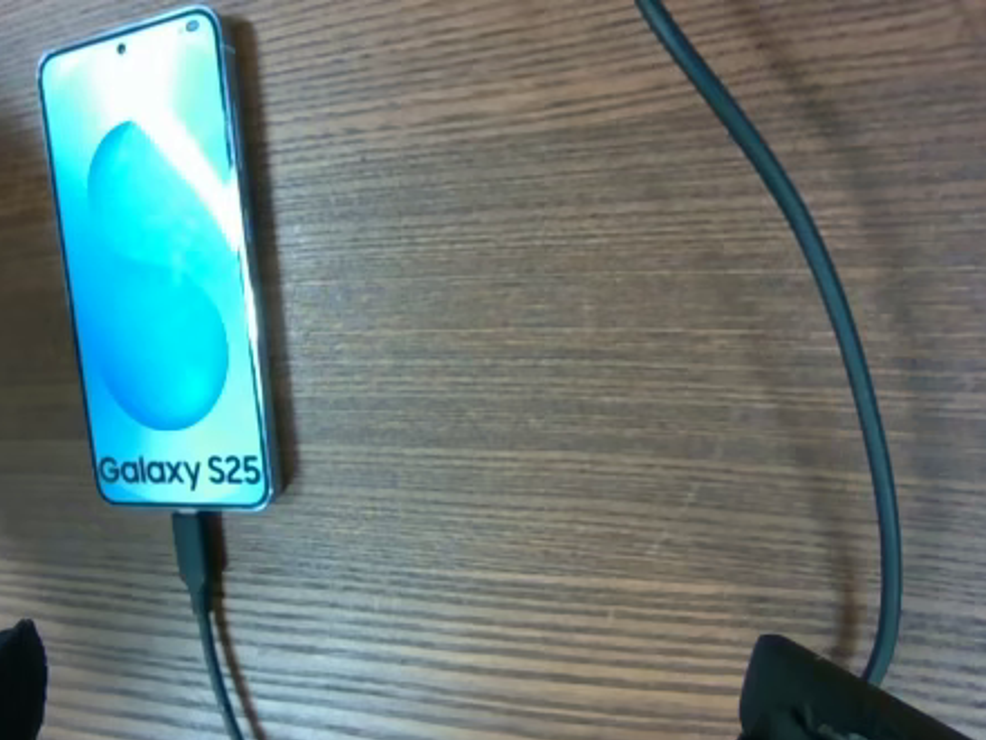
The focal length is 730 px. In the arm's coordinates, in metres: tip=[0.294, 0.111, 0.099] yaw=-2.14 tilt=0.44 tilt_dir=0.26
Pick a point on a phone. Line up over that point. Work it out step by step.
Phone: pixel (135, 86)
Going straight down, the gripper lands at: (528, 478)
Gap right in the image ≈ -0.117 m
Gap up in the image ≈ 0.110 m
Image right, in the arm's axes = (cos(yaw), sin(yaw)) = (cos(-2.14), sin(-2.14)) = (-0.539, -0.842)
Image up, in the arm's axes = (-sin(yaw), cos(yaw)) = (0.842, -0.539)
Move = gap right · image right + gap up · image up = -0.117 · (-0.539, -0.842) + 0.110 · (0.842, -0.539) = (0.156, 0.039) m
New position = tip + move = (0.294, 0.111) + (0.156, 0.039) = (0.450, 0.150) m
Length of the move = √(0.156² + 0.039²) = 0.161 m
Lined up before the move (within 0.02 m)? 0.161 ≥ 0.02, so no
